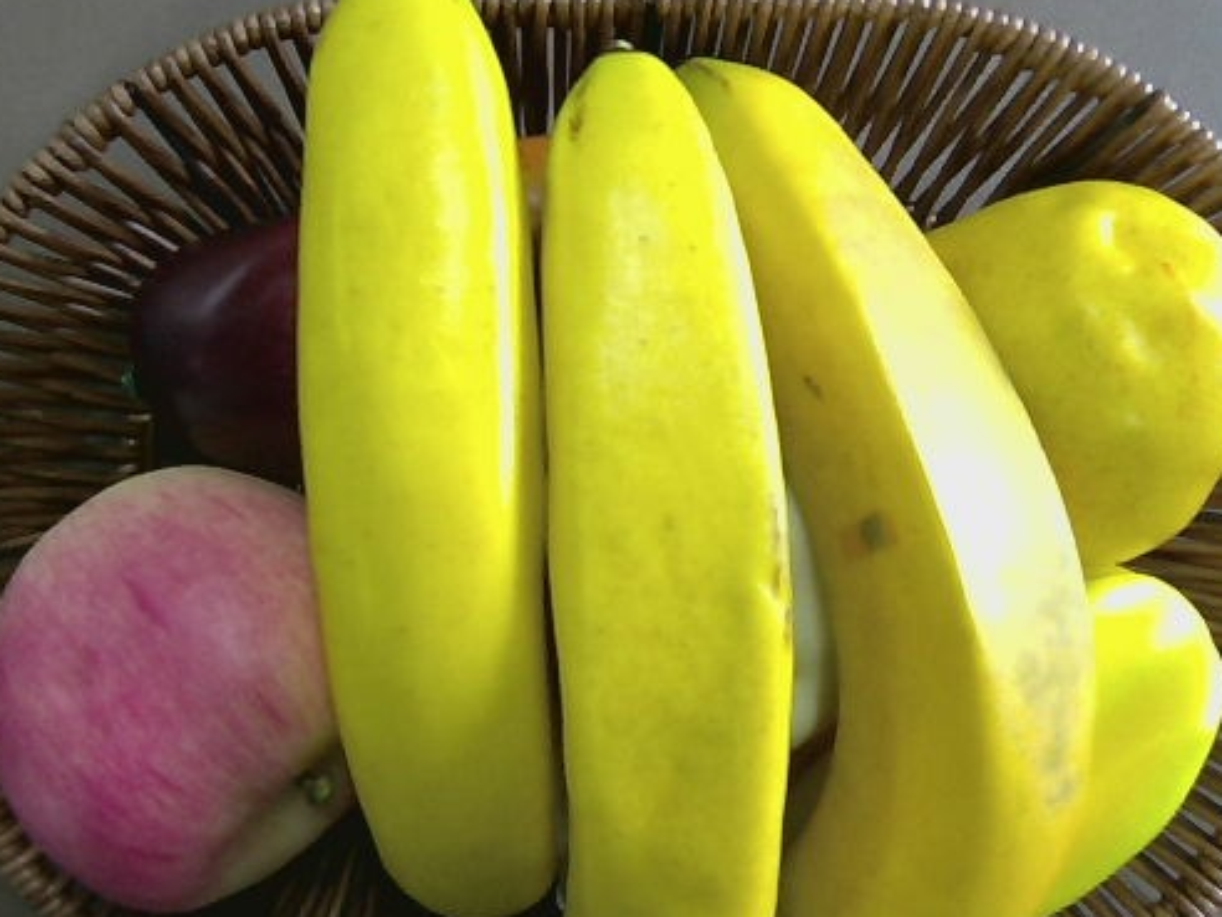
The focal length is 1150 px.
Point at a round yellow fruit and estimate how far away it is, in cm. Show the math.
Location: (1121, 309)
Endpoints: (1057, 188), (1205, 497)
Span in pixels = sqrt((1205 - 1057)^2 + (497 - 188)^2) = 343 px
Physical span ≈ 6.4 cm
Distance = focal length * physical span / span in pixels = 1150 * 6.4 / 343 = 21.5 cm
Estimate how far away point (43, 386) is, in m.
0.256
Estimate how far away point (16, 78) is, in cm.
27.7
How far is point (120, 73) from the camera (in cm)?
27.7
